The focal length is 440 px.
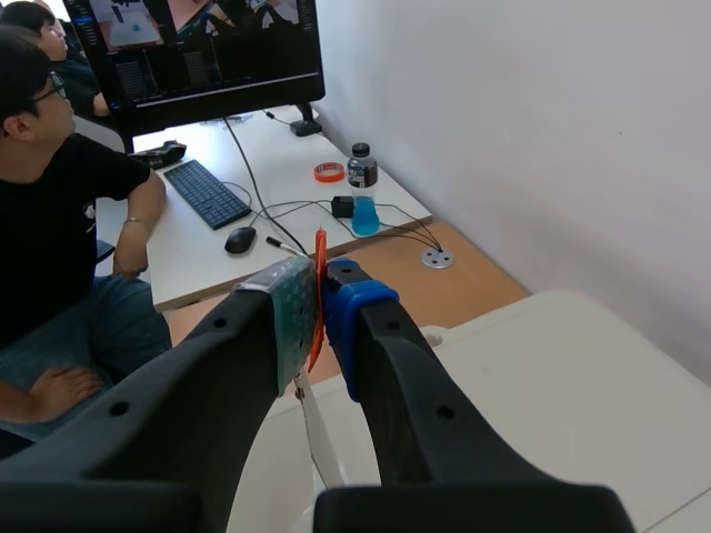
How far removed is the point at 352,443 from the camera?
45.2cm

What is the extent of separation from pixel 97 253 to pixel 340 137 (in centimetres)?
89.4

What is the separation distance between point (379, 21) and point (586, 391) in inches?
39.35

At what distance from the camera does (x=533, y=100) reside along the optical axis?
73.8cm

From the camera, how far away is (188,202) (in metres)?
1.23

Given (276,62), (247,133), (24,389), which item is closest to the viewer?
(24,389)

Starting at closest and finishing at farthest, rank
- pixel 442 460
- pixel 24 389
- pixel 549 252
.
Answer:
1. pixel 442 460
2. pixel 549 252
3. pixel 24 389

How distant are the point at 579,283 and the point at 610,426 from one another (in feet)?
1.25

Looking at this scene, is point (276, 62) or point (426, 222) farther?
point (276, 62)

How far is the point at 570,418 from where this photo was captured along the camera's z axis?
0.46 metres

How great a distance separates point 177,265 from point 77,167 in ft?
1.04

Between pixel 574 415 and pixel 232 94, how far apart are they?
119.7 centimetres

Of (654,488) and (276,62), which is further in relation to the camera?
(276,62)

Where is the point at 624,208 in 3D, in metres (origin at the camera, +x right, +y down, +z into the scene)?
(0.393, -0.084, 0.645)

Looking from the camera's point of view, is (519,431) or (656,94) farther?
(656,94)

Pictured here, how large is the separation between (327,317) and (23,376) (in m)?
1.12

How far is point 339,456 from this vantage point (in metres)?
0.44

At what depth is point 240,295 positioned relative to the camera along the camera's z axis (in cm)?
10.0

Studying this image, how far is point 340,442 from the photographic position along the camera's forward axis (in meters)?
0.45

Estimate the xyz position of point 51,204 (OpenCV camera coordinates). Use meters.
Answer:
(-0.671, -0.128, 0.927)

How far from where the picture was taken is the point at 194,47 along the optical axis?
3.813 feet

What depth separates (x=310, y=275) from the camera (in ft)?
0.40

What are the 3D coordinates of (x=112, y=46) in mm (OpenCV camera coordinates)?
(-636, -557, 1094)
